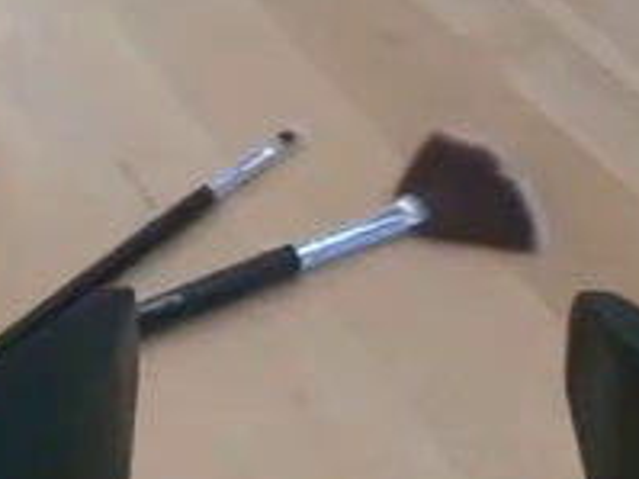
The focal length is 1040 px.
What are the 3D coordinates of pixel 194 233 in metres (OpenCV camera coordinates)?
(-0.036, -0.002, 0.295)

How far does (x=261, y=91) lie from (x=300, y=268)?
82mm

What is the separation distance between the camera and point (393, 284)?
28.0 cm

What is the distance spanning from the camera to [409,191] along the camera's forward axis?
30.4 centimetres

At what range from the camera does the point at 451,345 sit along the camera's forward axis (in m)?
0.266

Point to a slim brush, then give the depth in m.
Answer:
(181, 216), 0.295 m

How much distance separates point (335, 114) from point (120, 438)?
0.804 feet

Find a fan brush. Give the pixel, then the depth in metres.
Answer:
[457,197], 0.303 metres

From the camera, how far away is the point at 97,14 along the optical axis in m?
0.374

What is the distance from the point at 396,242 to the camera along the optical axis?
291 millimetres

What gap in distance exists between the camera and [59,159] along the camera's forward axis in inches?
12.51

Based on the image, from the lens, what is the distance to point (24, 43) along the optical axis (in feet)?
1.187

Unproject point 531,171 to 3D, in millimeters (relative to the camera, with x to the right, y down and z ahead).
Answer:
(61, -20, 310)

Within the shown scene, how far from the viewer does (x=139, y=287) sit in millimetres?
280
